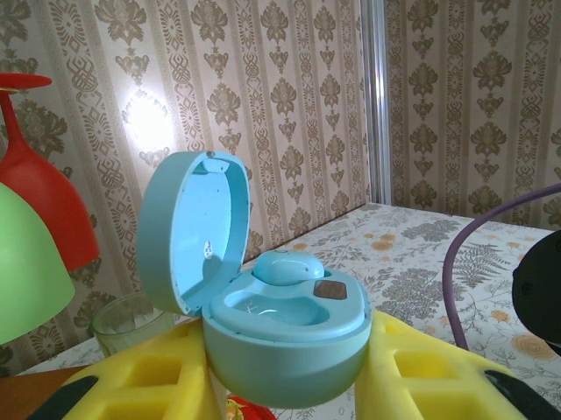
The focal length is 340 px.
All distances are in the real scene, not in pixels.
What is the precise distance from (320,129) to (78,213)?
0.56 meters

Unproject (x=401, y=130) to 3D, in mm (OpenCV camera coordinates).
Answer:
(293, -199, 848)

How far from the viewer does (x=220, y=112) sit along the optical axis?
59.8cm

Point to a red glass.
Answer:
(45, 192)

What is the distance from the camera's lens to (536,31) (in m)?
0.60

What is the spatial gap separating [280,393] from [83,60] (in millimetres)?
523

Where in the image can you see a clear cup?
(131,318)

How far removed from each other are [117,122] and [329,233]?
1.506 ft

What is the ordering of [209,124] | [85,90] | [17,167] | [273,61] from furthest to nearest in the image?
[273,61] → [209,124] → [85,90] → [17,167]

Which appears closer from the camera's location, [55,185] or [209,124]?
[55,185]

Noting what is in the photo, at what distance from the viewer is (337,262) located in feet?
2.00

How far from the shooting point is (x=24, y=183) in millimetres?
285

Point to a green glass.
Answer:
(27,262)

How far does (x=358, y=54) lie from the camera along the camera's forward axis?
0.81m

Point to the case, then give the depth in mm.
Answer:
(280, 336), 63 mm

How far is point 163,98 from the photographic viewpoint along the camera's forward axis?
1.733 feet

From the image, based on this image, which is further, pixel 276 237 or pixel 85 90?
pixel 276 237

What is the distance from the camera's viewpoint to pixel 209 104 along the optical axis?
581mm

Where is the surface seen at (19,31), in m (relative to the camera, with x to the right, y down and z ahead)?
(-0.314, -0.213, 0.404)

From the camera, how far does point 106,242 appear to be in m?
0.50

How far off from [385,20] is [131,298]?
79.5 cm
